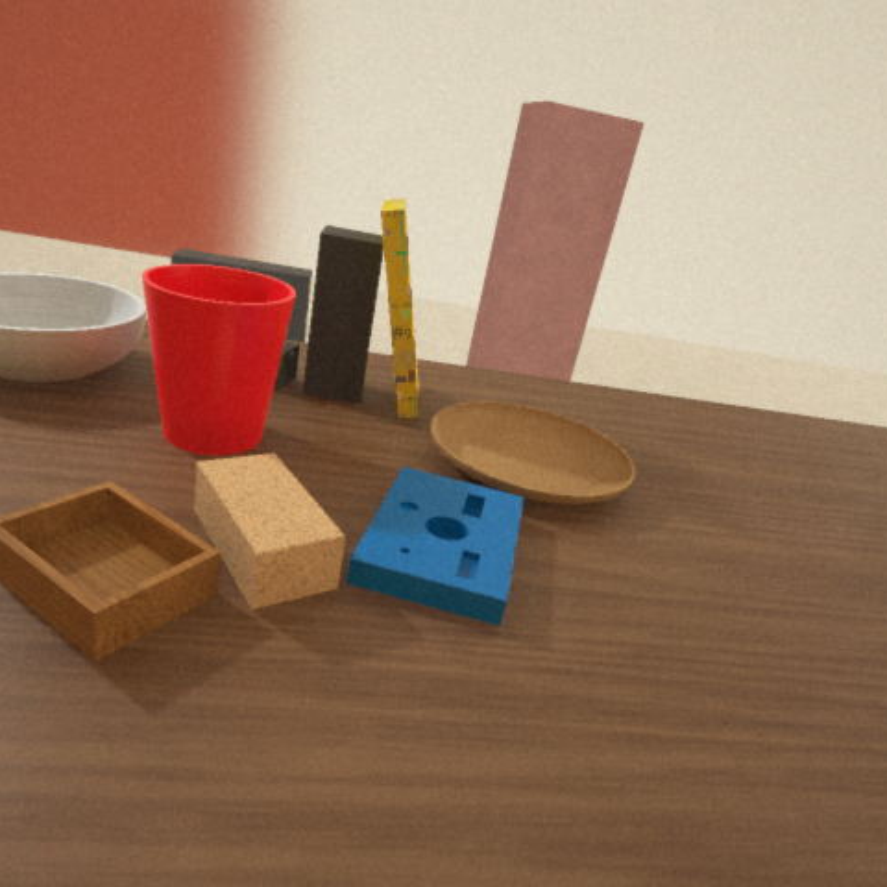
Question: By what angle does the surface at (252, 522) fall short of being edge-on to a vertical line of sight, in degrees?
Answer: 89

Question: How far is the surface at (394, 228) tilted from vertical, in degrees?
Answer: 0

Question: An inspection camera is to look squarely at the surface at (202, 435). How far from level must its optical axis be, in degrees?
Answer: 8

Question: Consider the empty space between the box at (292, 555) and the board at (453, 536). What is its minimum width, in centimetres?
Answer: 0.6

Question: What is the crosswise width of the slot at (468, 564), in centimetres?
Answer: 1.0

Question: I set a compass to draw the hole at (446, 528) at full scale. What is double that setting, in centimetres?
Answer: 2.5

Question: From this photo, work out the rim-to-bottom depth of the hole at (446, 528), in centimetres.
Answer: 1.2

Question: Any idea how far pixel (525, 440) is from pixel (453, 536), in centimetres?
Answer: 17.9

